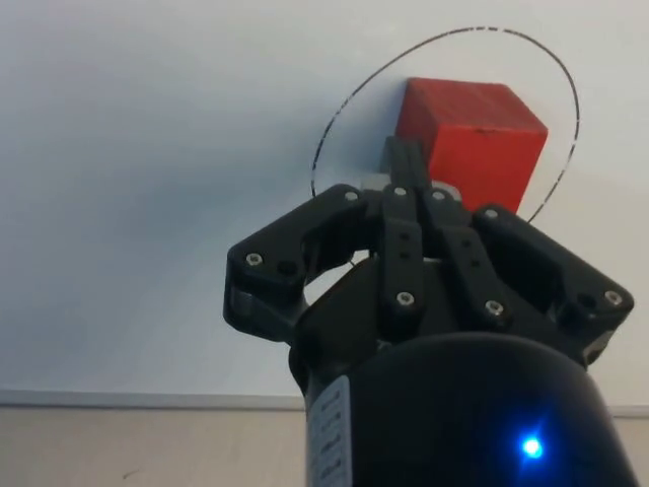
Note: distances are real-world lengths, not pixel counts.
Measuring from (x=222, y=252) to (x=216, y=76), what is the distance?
0.102 m

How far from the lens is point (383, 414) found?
0.376 feet

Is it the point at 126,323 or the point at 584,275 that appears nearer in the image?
the point at 584,275

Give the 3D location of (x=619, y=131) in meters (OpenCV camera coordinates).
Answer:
(0.160, -0.067, 0.340)

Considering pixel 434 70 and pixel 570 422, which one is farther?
pixel 434 70

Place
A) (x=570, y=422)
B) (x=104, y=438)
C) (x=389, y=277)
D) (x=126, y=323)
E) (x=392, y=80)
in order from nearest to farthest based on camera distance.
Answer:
1. (x=570, y=422)
2. (x=389, y=277)
3. (x=392, y=80)
4. (x=126, y=323)
5. (x=104, y=438)

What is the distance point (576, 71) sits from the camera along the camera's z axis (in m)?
0.313

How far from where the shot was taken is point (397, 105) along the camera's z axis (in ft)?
1.012

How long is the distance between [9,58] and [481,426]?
25.2 centimetres

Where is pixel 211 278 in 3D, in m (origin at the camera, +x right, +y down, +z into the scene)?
(-0.067, 0.014, 0.358)

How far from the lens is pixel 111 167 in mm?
304

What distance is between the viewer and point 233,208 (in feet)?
1.085

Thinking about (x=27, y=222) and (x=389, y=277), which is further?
(x=27, y=222)

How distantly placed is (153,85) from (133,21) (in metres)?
0.029

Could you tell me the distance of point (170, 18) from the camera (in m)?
0.266

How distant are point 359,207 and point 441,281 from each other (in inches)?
1.74

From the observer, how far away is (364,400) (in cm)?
11.9

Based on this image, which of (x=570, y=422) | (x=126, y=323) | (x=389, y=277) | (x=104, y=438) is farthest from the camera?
(x=104, y=438)

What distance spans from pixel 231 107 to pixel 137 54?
0.155 ft

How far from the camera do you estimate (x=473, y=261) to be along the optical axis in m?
0.158

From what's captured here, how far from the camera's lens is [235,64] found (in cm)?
28.3

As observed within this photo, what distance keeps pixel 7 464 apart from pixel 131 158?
0.267 metres

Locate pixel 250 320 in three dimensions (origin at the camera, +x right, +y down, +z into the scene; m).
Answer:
(-0.021, 0.018, 0.169)
